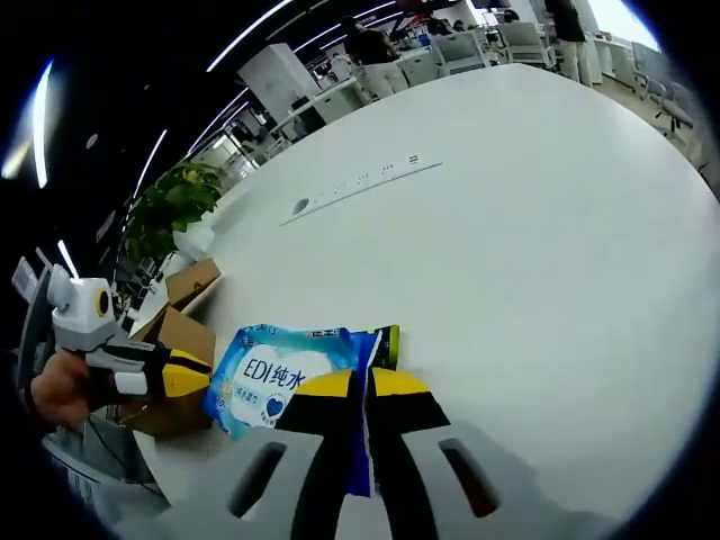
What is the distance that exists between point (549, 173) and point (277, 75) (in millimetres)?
5548

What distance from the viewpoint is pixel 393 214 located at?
265 mm

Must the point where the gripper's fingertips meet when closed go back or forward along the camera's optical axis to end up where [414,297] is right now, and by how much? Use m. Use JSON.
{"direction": "forward", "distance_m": 0.061}

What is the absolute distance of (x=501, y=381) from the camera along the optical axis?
0.384 ft

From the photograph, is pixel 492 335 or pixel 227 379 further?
pixel 227 379

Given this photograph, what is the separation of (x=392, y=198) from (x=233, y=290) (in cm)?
29.4

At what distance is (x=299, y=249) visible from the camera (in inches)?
12.70

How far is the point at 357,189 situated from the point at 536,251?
10.26 inches

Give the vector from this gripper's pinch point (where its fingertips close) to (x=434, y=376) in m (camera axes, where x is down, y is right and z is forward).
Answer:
(0.020, 0.039, 0.015)

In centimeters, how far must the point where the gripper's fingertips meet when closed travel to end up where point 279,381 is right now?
7.6

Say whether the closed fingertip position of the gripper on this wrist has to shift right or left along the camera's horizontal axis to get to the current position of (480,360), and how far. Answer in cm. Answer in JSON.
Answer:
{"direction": "right", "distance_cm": 6.7}

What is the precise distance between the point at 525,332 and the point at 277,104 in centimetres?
571.1

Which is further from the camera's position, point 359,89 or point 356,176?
point 359,89

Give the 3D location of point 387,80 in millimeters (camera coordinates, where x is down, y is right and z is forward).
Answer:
(-1854, 265, 1836)

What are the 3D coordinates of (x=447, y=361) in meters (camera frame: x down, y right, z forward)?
(0.065, 0.058, 0.145)

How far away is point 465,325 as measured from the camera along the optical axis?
0.153 m

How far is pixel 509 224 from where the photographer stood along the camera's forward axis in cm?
18.0

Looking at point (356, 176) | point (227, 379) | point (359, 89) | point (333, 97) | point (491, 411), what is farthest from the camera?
point (359, 89)

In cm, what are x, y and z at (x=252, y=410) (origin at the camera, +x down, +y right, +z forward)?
(10.5, -7.9, 13.6)

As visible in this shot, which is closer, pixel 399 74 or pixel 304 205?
pixel 304 205

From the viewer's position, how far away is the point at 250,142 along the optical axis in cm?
455.8

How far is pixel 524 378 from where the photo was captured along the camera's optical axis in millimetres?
110

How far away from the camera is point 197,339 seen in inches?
10.63

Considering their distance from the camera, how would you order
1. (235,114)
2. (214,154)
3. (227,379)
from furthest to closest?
1. (214,154)
2. (235,114)
3. (227,379)

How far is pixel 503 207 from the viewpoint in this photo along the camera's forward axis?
192 millimetres

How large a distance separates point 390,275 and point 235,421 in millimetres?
189

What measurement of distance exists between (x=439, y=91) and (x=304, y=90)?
16.047 feet
